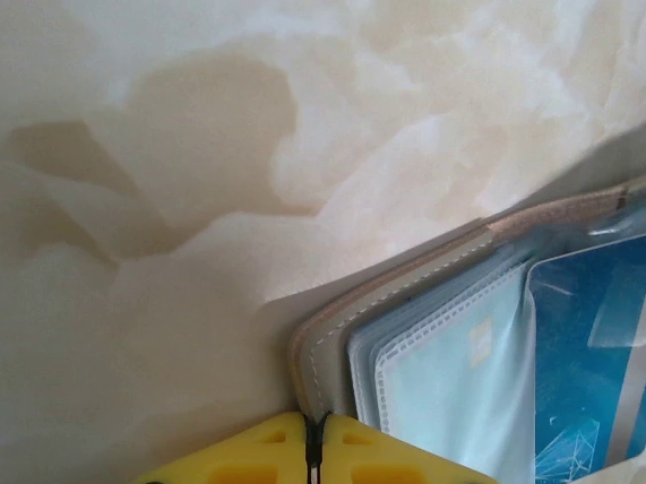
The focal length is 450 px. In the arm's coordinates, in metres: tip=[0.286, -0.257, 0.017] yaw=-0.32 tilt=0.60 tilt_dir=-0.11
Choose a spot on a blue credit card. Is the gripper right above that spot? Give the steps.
Blue credit card: pixel (606, 299)
Going straight down, the gripper lands at: (307, 429)
Offset right in the picture ≈ 0.078 m
Offset up in the picture ≈ 0.020 m
Picture right, in the arm's axes = (cos(yaw), sin(yaw)) = (cos(-0.32), sin(-0.32)) = (0.949, -0.315)
Picture up, in the arm's axes = (-sin(yaw), cos(yaw)) = (0.315, 0.949)
Move = offset right · picture right + offset up · picture up = 0.078 · (0.949, -0.315) + 0.020 · (0.315, 0.949) = (0.080, -0.006) m
New position = tip + move = (0.286, -0.257) + (0.080, -0.006) = (0.366, -0.263) m
Distance to move = √(0.080² + (-0.006)²) = 0.080 m
Lined up (within 0.02 m)? 0.080 ≥ 0.02, so no
